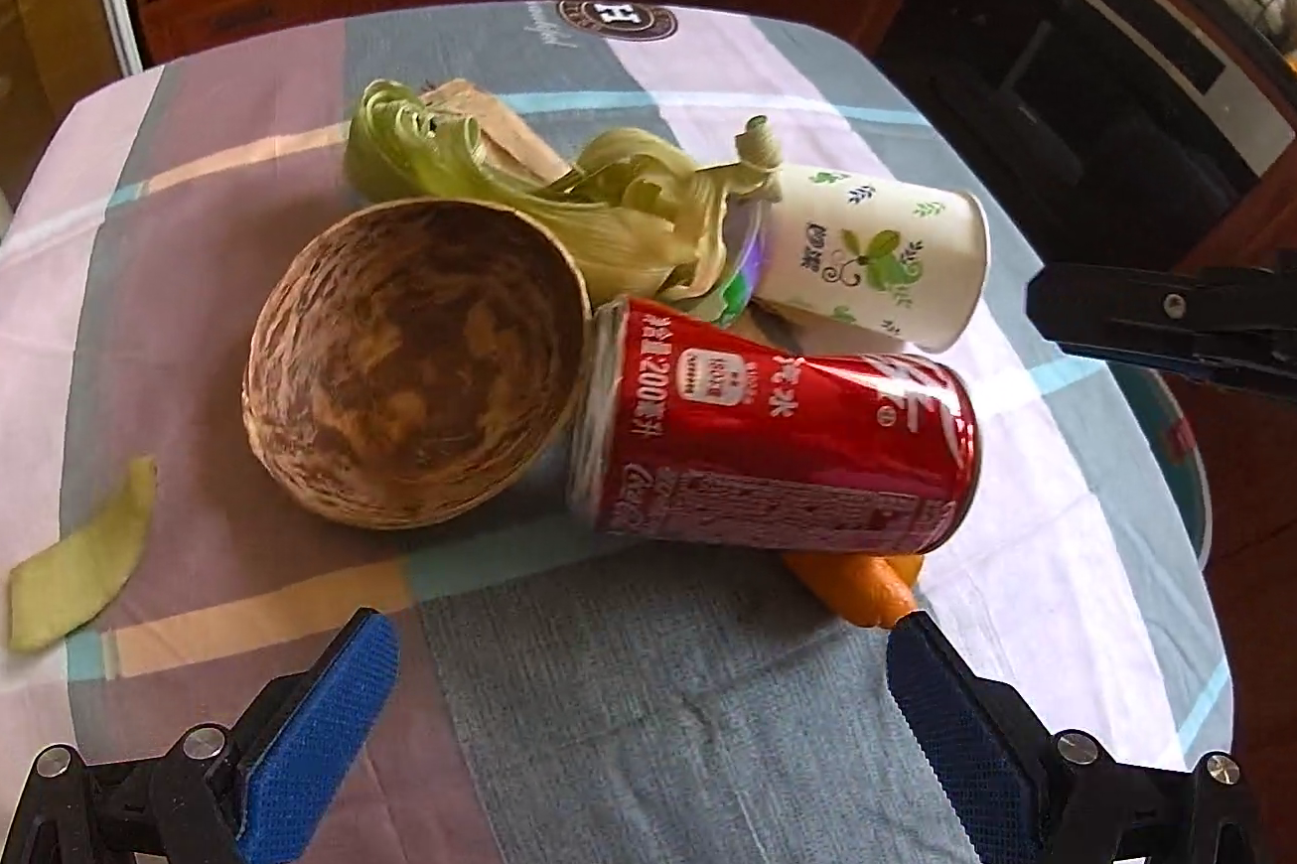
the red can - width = 1.7 in
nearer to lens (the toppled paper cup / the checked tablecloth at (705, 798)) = the checked tablecloth
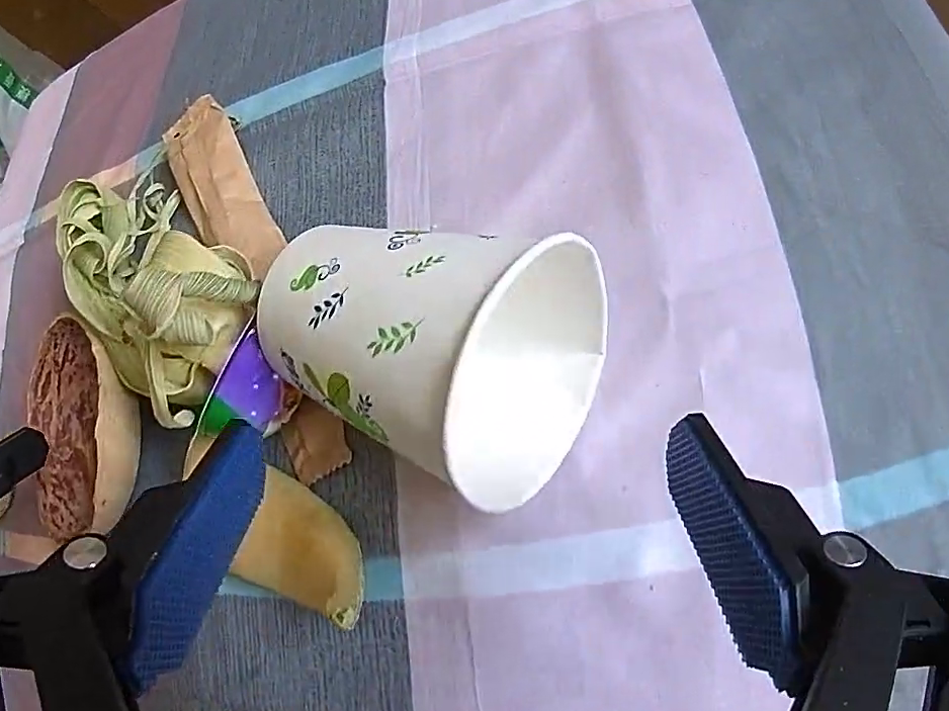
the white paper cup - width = 2.3 in
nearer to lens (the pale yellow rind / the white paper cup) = the white paper cup
